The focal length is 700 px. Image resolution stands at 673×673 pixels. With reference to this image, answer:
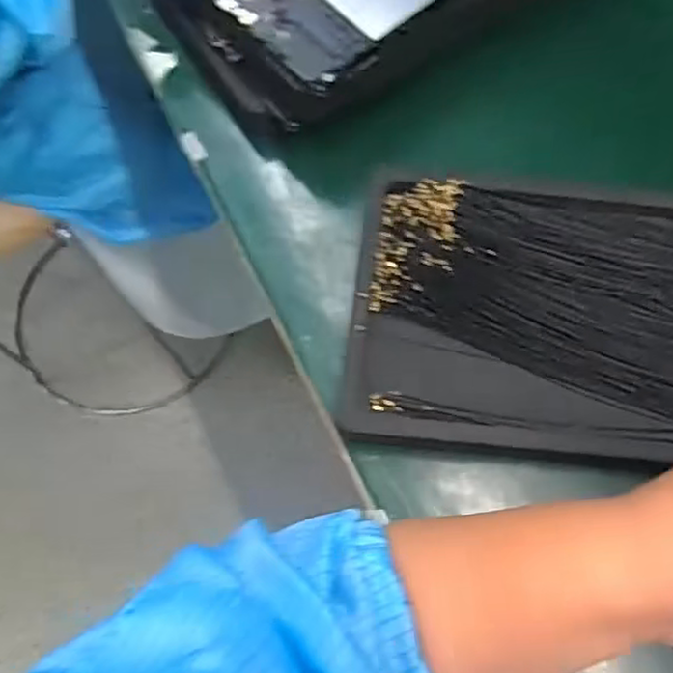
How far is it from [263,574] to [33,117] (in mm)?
657

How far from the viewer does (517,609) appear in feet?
0.663

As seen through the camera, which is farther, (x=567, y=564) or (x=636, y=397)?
(x=636, y=397)

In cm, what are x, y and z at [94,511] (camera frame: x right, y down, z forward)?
(-42.0, 31.8, 127.5)

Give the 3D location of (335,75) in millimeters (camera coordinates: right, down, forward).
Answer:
(3, -133, 392)

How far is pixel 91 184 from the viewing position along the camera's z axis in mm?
807

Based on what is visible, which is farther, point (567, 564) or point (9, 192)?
point (9, 192)

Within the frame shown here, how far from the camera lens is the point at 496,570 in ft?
0.681

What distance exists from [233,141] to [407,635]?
0.325 meters

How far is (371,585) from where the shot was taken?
0.212 metres

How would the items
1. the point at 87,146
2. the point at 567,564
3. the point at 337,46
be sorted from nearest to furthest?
the point at 567,564 → the point at 337,46 → the point at 87,146

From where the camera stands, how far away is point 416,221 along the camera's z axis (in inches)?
15.41

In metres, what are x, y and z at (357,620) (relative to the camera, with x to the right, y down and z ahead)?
(0.007, 0.088, 0.206)

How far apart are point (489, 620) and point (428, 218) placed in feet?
0.789

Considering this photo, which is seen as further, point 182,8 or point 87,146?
point 87,146

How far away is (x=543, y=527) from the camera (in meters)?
0.209

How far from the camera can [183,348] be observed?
1187 mm

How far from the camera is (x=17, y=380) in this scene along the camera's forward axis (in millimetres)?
1238

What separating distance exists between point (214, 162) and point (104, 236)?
17.65 inches

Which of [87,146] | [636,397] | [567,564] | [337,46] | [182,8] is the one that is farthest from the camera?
[87,146]

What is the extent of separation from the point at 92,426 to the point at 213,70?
0.962 metres

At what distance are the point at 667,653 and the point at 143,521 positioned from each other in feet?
3.606

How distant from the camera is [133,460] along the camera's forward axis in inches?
50.73
